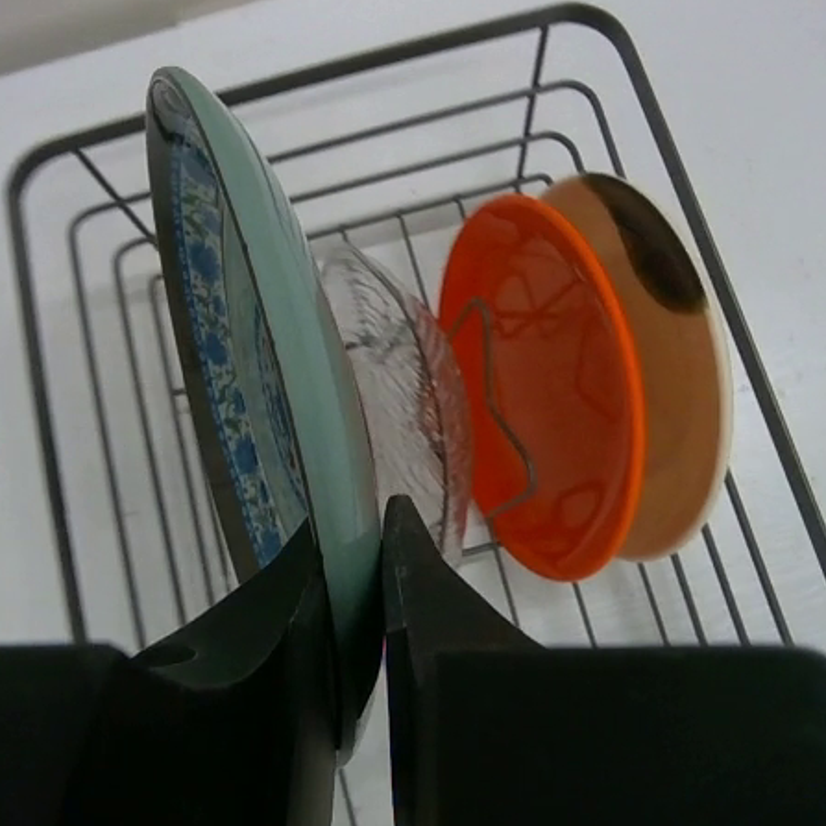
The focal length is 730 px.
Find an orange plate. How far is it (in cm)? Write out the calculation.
Pixel: (560, 372)
Edges: (510, 194), (583, 575)
Size in pixels = √((583 - 510)² + (575 - 194)²) = 388 px
Actual size ≈ 14.1 cm
Distance from the camera = focal length × actual size / size in pixels = 730 × 14.1 / 388 = 26.5 cm
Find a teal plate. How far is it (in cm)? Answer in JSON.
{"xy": [265, 437], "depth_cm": 20.5}
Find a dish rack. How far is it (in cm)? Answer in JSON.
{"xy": [387, 141], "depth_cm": 39.9}
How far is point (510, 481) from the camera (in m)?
0.304
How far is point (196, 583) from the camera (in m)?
0.355
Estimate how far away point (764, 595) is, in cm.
34.0
